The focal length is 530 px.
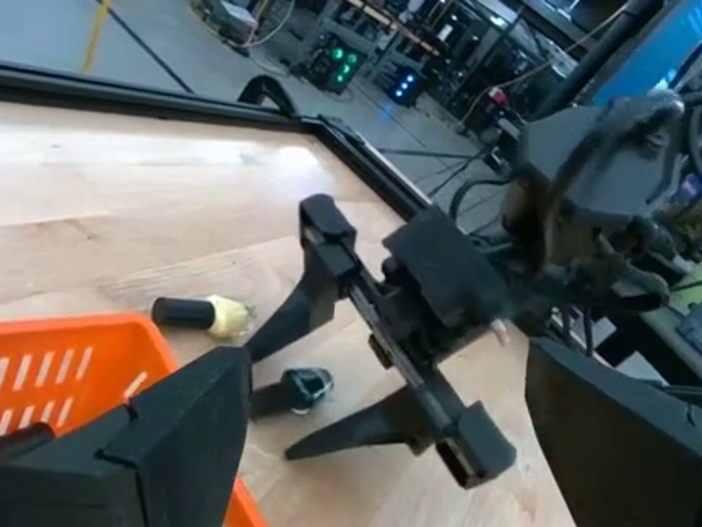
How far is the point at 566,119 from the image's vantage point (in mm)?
260

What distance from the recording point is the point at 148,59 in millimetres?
2866

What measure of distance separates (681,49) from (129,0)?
3439mm

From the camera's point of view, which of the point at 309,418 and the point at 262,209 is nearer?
the point at 309,418

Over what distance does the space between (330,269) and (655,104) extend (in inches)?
7.17

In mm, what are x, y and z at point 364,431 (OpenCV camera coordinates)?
(7, 85, 267)

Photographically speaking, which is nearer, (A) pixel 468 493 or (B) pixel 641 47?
(A) pixel 468 493

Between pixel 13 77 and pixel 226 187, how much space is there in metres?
0.170

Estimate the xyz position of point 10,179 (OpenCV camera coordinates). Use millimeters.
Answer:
(-194, -48, 293)

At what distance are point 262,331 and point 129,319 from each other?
107 millimetres

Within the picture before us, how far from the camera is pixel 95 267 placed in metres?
0.285

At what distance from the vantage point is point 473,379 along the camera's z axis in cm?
46.8

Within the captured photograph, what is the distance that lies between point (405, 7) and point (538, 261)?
479.9cm

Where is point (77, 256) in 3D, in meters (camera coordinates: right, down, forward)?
(-0.150, -0.004, 0.283)

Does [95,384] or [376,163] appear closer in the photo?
[95,384]

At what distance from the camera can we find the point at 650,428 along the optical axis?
0.070m

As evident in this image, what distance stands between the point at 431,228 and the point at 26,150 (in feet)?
0.843

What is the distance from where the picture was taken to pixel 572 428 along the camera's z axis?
88mm

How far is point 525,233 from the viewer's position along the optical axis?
0.272 metres

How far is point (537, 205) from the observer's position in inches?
9.97

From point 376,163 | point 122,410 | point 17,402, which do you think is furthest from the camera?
point 376,163

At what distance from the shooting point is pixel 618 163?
0.249 meters

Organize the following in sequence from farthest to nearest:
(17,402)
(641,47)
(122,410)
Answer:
(641,47)
(17,402)
(122,410)
